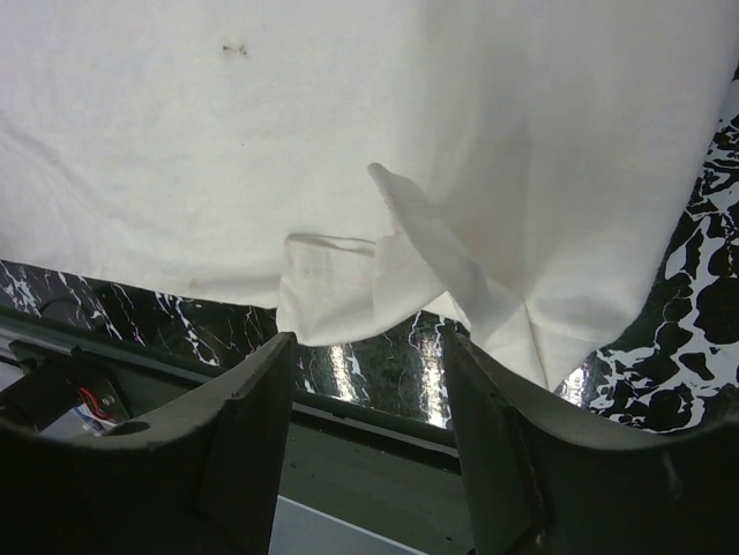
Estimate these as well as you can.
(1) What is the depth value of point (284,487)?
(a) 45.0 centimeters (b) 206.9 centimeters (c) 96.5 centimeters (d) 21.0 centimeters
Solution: a
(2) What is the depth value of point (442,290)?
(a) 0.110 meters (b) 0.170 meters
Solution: b
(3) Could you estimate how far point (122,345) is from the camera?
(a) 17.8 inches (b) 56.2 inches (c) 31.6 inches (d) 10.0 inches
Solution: a
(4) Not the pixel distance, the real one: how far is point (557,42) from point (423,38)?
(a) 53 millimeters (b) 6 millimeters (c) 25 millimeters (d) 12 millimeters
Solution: a
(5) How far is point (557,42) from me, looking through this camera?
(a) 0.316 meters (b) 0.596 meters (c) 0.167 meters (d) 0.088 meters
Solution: c
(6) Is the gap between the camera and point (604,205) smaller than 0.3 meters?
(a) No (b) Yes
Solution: b
